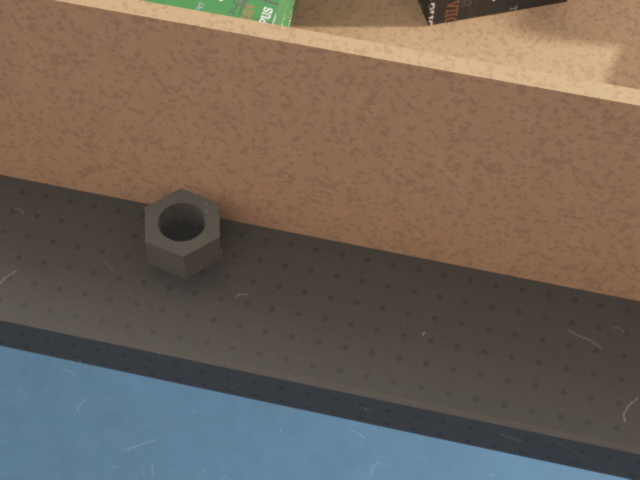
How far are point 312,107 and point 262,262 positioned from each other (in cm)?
9.0

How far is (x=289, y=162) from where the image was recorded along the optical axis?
0.521 m

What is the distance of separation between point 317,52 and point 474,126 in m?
0.067

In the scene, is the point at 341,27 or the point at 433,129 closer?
the point at 433,129

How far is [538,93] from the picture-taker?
456 mm

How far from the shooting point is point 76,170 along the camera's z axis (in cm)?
56.1

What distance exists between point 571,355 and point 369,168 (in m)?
0.117

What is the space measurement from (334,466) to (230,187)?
31.88 inches

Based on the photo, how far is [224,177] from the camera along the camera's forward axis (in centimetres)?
54.0

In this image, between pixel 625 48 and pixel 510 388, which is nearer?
pixel 510 388

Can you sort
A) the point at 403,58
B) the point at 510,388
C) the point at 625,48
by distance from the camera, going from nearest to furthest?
the point at 403,58, the point at 510,388, the point at 625,48

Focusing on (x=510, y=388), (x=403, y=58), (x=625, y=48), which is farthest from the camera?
(x=625, y=48)

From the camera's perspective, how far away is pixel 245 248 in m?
0.556

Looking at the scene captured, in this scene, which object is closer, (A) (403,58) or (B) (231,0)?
(A) (403,58)

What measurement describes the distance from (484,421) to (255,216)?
13.6 cm

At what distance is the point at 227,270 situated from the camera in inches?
21.61

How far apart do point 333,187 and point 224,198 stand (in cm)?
5.4

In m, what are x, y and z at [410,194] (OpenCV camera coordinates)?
(0.038, -0.019, 0.520)

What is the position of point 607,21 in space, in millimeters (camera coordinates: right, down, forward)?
(146, -111, 638)

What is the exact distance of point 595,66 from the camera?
0.620 metres

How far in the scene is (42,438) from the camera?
1322 mm

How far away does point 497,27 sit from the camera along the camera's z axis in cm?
63.4

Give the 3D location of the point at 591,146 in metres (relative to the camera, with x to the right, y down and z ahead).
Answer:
(0.102, -0.035, 0.472)
